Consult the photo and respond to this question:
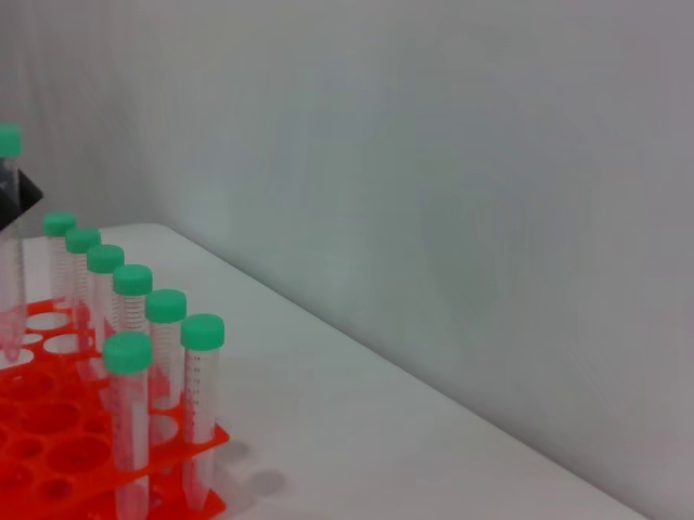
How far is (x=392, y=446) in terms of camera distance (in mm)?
401

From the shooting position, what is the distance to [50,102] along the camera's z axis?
938mm

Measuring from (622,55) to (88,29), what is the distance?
68.1cm

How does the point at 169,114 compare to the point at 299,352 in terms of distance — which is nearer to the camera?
the point at 299,352

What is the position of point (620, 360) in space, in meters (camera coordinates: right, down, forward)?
(0.151, 0.056, 0.374)

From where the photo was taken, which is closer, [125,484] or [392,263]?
[125,484]

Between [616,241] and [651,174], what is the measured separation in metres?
0.040

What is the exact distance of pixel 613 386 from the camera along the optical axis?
380 mm

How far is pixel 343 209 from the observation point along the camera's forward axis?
1.720ft

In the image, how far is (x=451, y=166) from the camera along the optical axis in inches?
17.26

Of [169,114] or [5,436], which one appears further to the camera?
[169,114]

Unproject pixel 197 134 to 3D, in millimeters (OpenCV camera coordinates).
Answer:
(-158, -128, 667)

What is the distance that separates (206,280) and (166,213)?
173mm

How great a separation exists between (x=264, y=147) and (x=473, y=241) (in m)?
0.239

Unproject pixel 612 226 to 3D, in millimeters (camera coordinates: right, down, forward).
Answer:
(142, -19, 365)

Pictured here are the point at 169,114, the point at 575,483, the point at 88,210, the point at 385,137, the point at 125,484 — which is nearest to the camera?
the point at 125,484

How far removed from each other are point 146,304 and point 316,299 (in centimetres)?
25.2

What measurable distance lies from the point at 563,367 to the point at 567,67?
17.6 centimetres

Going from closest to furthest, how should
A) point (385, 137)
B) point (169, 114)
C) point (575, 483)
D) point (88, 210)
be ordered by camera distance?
1. point (575, 483)
2. point (385, 137)
3. point (169, 114)
4. point (88, 210)

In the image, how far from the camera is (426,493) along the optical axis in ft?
1.200

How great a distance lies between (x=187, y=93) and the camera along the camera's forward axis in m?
0.669

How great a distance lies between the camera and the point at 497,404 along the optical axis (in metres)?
0.445

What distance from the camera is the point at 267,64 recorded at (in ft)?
1.858
